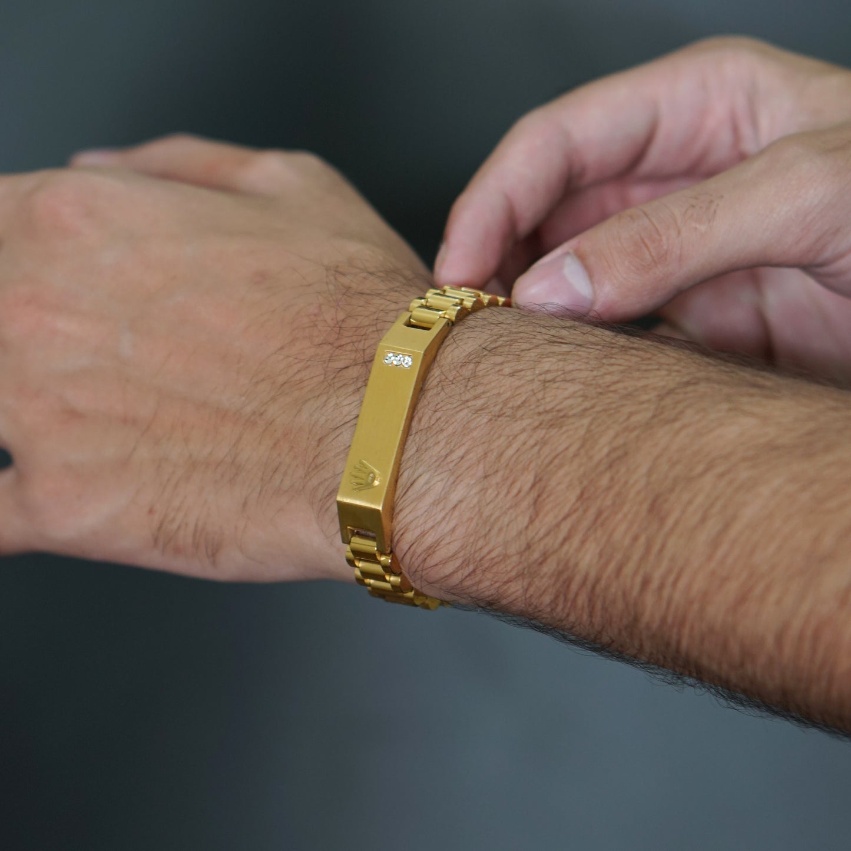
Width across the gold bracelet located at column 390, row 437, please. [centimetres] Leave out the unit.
1.0
